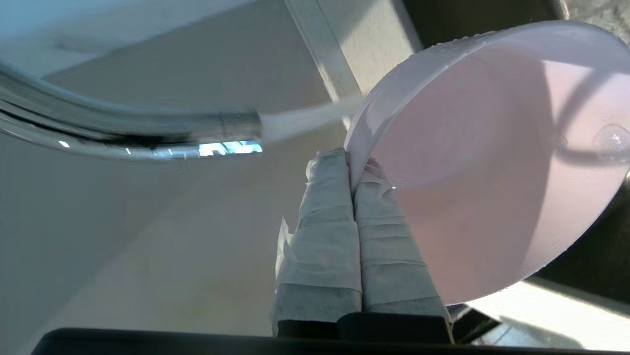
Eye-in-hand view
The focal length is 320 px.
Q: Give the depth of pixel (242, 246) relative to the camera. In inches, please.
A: 18.5
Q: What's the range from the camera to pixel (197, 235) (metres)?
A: 0.451
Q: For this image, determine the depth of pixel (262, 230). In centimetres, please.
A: 47.8
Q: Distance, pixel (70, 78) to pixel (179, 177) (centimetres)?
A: 18.4
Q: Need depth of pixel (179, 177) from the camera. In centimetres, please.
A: 44.1
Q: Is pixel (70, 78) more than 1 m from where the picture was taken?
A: nope
